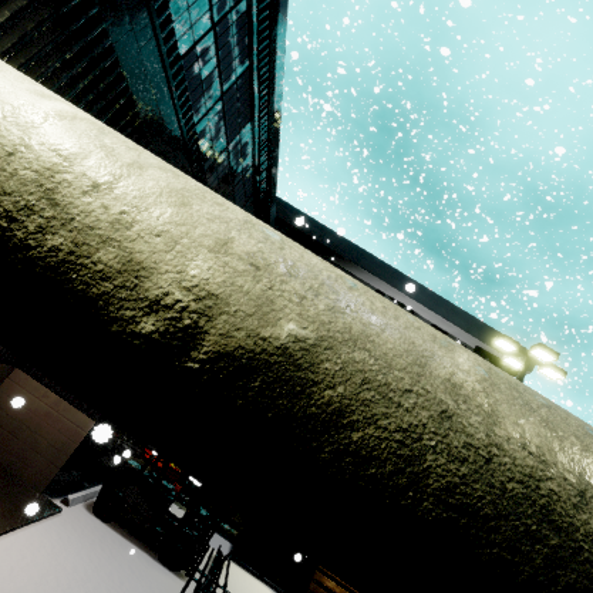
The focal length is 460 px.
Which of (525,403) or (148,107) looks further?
(148,107)

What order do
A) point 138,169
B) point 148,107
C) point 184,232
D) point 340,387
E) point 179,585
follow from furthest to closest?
point 179,585 → point 148,107 → point 138,169 → point 184,232 → point 340,387

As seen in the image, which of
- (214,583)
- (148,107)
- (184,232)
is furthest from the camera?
(214,583)

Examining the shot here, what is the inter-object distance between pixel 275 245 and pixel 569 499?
1.35 meters

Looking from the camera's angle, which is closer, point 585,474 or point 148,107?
point 585,474

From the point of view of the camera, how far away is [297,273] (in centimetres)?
173

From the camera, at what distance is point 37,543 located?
294 inches

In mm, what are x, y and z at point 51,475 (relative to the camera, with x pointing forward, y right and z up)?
(9137, -4609, -3350)

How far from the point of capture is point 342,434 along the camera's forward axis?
4.96 feet

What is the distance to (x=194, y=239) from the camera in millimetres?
1677

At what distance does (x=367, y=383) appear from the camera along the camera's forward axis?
1556mm

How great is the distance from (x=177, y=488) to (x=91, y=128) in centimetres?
1401

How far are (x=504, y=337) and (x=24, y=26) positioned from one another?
50.4 feet

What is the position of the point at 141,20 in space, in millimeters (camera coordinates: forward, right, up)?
(4038, -1405, 2517)

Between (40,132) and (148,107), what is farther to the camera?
(148,107)

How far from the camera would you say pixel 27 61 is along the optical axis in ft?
11.0

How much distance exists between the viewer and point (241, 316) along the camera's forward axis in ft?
5.19

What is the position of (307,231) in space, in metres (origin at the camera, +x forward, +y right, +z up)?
(17.67, 0.47, 2.61)

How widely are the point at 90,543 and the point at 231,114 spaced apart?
783cm

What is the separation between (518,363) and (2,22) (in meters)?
17.0

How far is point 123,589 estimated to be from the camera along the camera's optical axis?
25.6ft

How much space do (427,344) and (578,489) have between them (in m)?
0.67

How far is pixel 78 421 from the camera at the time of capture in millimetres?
9421
